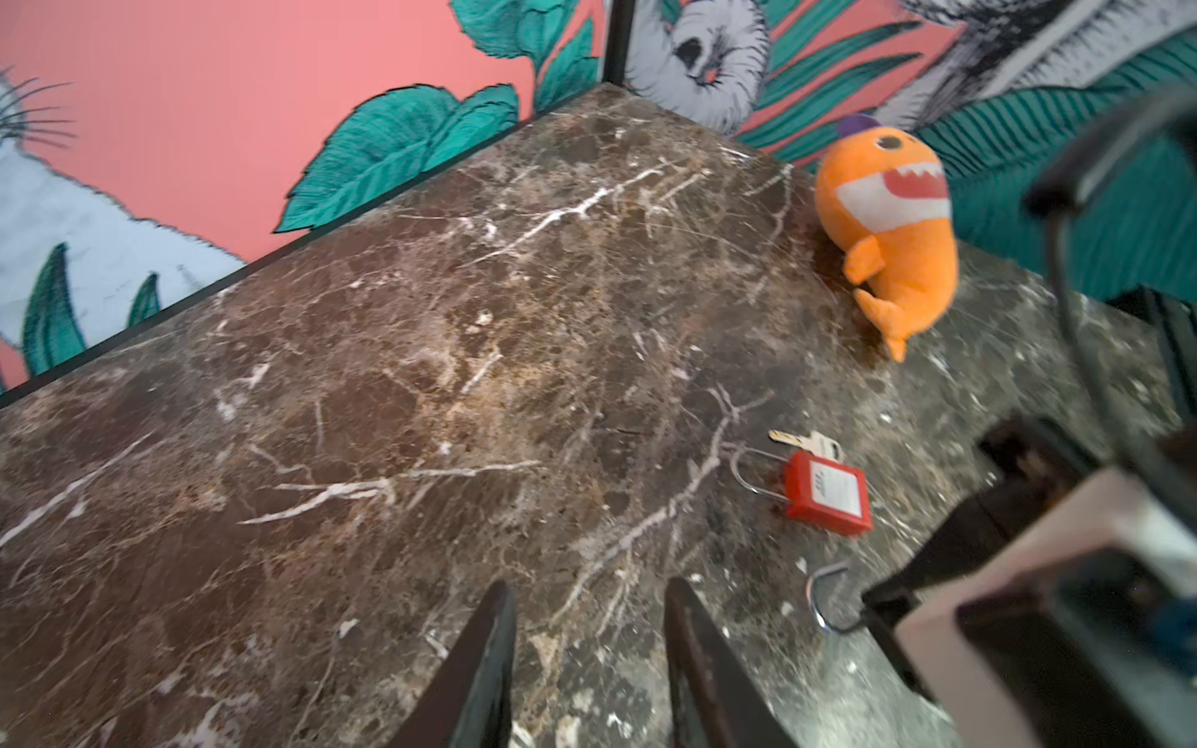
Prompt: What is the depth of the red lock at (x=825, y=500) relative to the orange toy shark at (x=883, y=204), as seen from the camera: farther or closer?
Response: Closer

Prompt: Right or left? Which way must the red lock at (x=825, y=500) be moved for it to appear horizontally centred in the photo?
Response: Left

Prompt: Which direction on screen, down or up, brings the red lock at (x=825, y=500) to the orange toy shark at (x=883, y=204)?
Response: Up

